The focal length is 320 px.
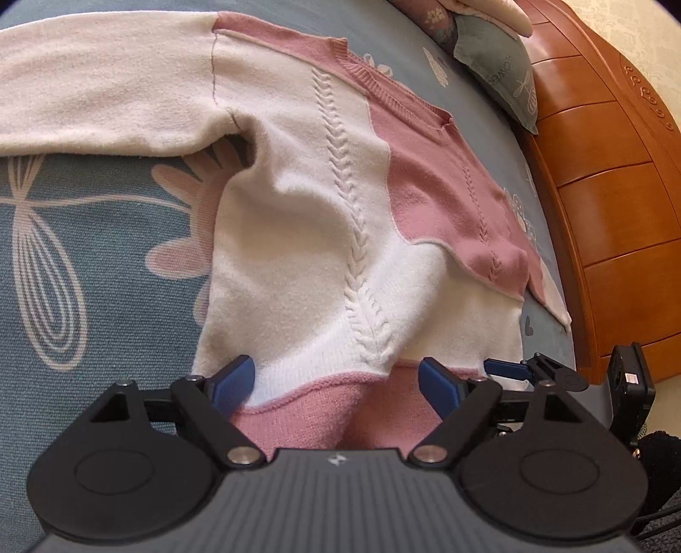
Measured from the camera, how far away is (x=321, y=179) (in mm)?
212

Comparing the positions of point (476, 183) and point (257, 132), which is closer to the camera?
point (257, 132)

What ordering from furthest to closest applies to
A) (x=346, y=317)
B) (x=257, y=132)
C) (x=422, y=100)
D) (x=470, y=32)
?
(x=470, y=32), (x=422, y=100), (x=346, y=317), (x=257, y=132)

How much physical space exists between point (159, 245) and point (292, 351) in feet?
0.288

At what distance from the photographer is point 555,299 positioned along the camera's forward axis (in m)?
0.586

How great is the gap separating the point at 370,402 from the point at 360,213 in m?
0.131

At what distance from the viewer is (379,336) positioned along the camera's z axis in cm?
16.7

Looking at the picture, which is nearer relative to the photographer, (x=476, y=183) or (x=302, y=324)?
(x=302, y=324)

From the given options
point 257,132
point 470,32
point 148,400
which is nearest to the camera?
point 148,400

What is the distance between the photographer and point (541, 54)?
78.2 centimetres

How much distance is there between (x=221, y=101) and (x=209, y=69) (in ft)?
0.116

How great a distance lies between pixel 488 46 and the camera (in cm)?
59.1

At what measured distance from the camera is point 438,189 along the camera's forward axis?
308mm

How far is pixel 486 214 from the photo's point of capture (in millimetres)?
400

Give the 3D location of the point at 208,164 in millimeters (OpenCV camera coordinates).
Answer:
(-74, -71, 162)

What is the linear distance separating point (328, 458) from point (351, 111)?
0.291m

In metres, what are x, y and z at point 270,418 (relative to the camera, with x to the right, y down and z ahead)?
(-0.030, 0.058, 0.131)

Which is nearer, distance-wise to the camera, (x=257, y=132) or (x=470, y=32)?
(x=257, y=132)

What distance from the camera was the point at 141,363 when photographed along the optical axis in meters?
0.118

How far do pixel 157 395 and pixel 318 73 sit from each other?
0.948ft

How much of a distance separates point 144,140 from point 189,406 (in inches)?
5.30

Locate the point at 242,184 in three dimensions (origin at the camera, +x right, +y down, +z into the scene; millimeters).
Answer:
(-49, -53, 152)

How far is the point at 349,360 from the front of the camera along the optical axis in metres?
0.152
